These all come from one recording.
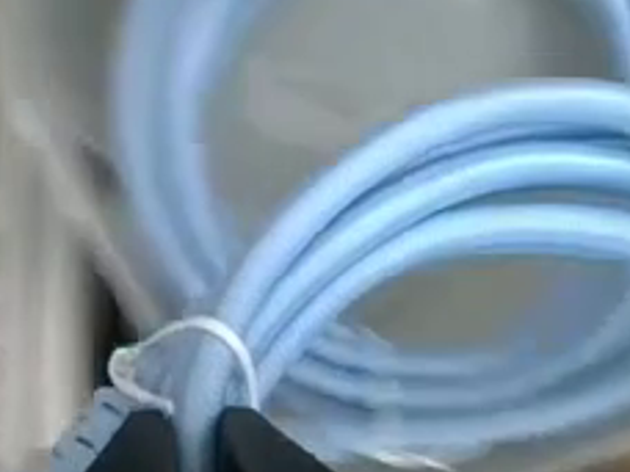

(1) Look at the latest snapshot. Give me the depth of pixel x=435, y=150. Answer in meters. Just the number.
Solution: 0.120
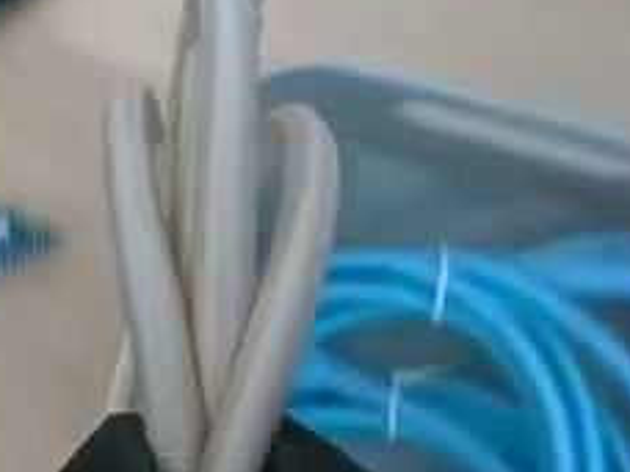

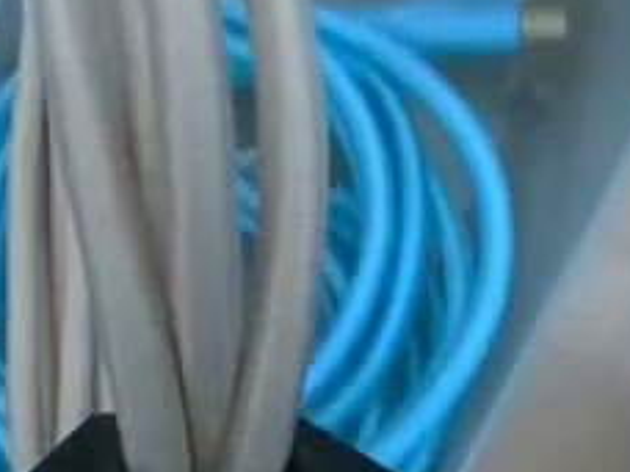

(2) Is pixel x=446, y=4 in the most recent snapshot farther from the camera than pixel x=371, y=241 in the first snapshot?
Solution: Yes.
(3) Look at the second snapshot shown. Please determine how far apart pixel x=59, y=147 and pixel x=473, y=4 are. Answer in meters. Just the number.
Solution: 0.136
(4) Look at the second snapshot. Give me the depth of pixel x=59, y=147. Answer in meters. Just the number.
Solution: 0.290
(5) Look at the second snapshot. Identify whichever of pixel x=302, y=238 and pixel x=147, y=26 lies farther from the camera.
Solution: pixel x=147, y=26
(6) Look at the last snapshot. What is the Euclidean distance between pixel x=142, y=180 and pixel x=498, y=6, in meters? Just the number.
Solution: 0.145
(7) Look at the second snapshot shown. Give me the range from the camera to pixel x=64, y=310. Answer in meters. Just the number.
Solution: 0.292
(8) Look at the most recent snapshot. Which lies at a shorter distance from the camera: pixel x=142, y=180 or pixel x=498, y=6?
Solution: pixel x=142, y=180
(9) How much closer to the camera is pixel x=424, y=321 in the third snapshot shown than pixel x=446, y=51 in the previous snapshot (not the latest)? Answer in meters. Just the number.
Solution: 0.094
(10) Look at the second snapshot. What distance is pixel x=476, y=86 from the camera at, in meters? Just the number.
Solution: 0.296
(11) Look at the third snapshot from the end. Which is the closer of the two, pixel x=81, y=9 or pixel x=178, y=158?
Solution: pixel x=178, y=158
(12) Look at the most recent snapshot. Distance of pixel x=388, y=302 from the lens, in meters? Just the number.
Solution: 0.200
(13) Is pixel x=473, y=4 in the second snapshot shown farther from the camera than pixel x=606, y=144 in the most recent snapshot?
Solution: Yes.
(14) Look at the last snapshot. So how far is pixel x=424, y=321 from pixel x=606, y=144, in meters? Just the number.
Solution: 0.050
